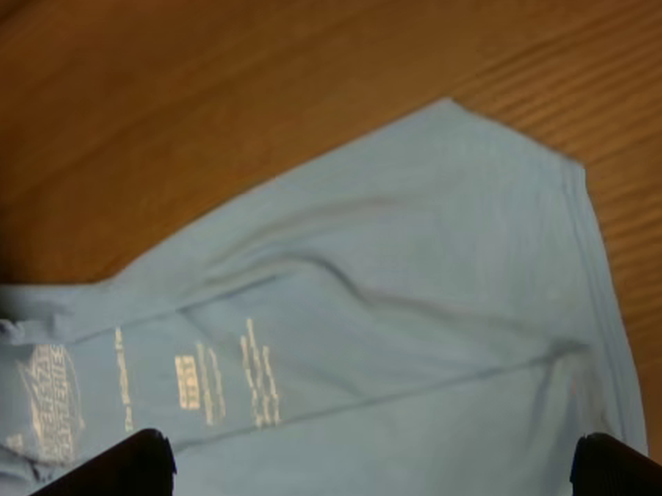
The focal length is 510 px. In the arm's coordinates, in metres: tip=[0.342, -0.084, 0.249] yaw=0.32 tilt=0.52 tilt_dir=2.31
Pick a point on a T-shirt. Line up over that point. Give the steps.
T-shirt: pixel (360, 338)
Where the gripper would land: (459, 340)
Error right in the picture ≈ -0.070 m
Error up in the picture ≈ -0.001 m
Picture right, in the arm's axes = (cos(yaw), sin(yaw)) = (cos(0.32), sin(0.32)) = (0.949, 0.315)
Picture up, in the arm's axes = (-sin(yaw), cos(yaw)) = (-0.315, 0.949)
Move = error right × picture right + error up × picture up = -0.070 × (0.949, 0.315) + (-0.001) × (-0.315, 0.949) = (-0.066, -0.023) m
New position = tip + move = (0.342, -0.084) + (-0.066, -0.023) = (0.276, -0.107) m
Distance to move = √((-0.066)² + (-0.023)²) = 0.070 m
Lined up before the move (within 0.02 m)? 0.070 ≥ 0.02, so no
